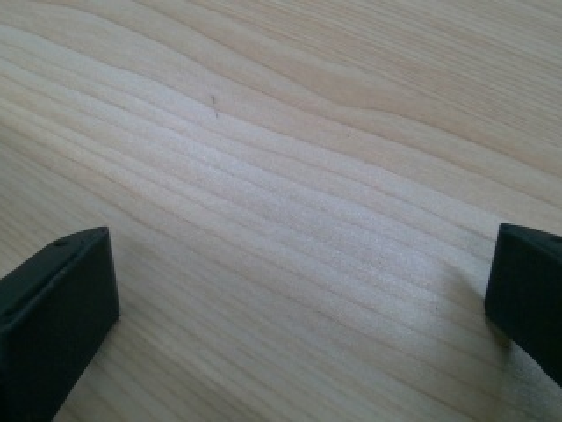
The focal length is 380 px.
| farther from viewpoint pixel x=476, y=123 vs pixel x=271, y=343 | pixel x=476, y=123 |
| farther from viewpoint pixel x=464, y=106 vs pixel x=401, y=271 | pixel x=464, y=106 |
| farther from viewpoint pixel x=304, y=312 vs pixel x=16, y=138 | pixel x=16, y=138 |
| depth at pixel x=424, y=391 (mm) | 118 |
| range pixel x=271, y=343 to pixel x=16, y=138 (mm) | 125 |
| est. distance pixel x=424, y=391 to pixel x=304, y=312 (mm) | 43 |
